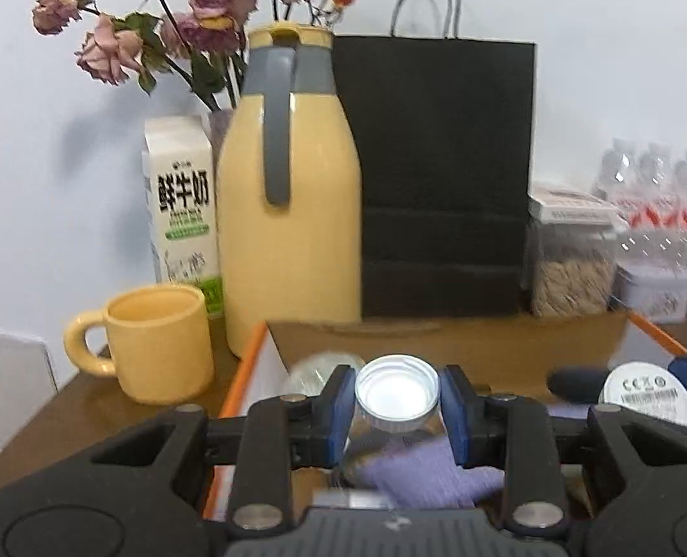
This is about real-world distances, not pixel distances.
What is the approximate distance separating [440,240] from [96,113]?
21.92 inches

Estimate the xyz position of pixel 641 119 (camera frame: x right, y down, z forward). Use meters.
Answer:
(0.422, -0.228, 0.561)

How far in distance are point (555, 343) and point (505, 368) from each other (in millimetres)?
49

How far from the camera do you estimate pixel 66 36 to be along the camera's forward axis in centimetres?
61.3

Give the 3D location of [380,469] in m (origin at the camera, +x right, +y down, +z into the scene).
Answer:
(0.019, 0.106, 0.252)

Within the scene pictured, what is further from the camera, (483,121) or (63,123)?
(63,123)

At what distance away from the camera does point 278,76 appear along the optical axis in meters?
0.333

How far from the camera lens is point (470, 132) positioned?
497mm

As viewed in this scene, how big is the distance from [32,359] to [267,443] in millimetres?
960

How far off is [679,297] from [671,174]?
19.7cm

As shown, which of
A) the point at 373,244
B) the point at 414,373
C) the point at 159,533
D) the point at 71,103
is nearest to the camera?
the point at 159,533

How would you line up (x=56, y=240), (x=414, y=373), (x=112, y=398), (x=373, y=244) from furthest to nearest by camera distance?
(x=56, y=240) > (x=373, y=244) > (x=112, y=398) > (x=414, y=373)

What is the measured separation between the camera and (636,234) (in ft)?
1.855

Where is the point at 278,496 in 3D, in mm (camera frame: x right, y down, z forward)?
(-11, 33, 67)

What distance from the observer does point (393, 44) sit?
1.603 ft

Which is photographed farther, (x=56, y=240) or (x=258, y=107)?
(x=56, y=240)

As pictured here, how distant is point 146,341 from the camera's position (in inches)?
14.30

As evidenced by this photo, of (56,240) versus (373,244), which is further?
(56,240)

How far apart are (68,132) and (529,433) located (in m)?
0.804

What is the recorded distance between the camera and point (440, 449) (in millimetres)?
267

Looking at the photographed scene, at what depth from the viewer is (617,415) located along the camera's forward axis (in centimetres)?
8.5

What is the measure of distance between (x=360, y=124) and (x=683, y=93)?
0.489m

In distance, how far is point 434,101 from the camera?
19.57 inches
